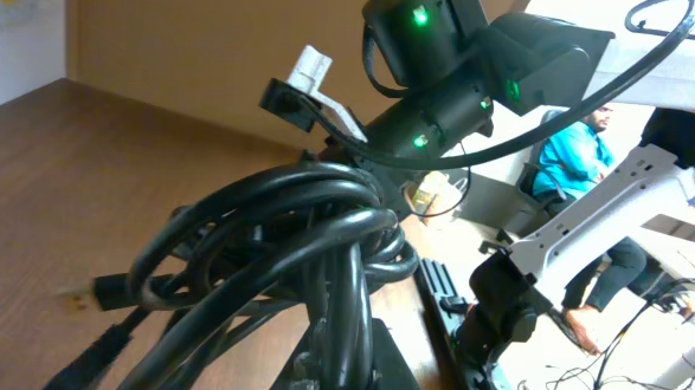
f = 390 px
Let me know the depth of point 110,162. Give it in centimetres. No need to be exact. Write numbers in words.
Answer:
Sixty-four centimetres
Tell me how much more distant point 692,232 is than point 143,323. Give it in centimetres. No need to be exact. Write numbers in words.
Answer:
Two hundred twenty-five centimetres
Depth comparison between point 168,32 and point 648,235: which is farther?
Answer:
Point 648,235
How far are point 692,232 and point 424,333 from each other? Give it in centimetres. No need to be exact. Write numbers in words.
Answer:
Three hundred sixteen centimetres
